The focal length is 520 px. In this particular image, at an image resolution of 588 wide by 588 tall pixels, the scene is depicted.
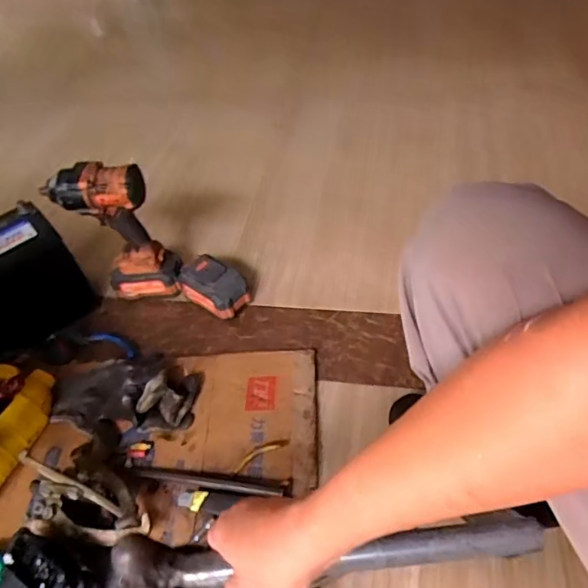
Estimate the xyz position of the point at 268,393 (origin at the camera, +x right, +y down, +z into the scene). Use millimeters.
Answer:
(-42, 162, 848)

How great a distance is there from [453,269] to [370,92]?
4.582 feet

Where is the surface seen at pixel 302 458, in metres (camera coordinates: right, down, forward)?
(0.013, 0.242, 0.767)

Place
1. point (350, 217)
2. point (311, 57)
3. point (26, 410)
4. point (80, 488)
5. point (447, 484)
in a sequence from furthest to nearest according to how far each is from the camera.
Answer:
point (311, 57), point (350, 217), point (26, 410), point (80, 488), point (447, 484)

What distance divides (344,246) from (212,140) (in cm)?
60.6

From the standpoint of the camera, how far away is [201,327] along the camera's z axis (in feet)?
3.209

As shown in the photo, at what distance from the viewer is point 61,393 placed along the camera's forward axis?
2.891 ft

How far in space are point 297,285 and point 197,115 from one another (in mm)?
684

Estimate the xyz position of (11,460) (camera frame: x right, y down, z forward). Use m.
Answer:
(-0.423, 0.249, 0.784)

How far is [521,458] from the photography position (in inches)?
11.12

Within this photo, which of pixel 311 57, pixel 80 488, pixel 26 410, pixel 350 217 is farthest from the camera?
pixel 311 57

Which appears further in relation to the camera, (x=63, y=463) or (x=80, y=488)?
(x=63, y=463)

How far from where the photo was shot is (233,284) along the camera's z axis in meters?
0.942

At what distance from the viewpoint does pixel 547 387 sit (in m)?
0.269

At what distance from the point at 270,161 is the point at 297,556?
1.291 m

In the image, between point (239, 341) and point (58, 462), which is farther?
point (239, 341)

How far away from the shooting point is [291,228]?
117.1cm

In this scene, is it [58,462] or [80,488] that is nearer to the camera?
[80,488]

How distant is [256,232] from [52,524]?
659mm

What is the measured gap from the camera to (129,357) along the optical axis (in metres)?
0.913

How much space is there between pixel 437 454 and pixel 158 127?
1448mm

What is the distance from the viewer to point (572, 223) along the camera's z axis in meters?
0.353

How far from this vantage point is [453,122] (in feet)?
5.479
